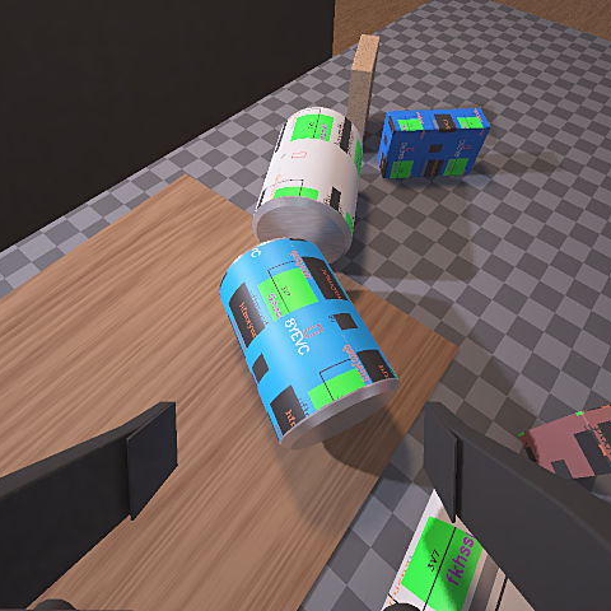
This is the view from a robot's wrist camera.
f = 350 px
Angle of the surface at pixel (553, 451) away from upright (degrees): 0 degrees
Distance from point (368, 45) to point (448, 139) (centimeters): 11.4 centimeters
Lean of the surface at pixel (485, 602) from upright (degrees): 66 degrees
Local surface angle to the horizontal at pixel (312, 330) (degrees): 1 degree
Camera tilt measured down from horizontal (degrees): 60 degrees
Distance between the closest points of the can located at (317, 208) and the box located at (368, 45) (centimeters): 4.8 centimeters
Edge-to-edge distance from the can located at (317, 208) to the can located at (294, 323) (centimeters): 1.4 centimeters
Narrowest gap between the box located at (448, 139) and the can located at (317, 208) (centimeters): 2.9 centimeters
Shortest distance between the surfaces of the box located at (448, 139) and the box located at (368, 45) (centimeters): 1.9 centimeters
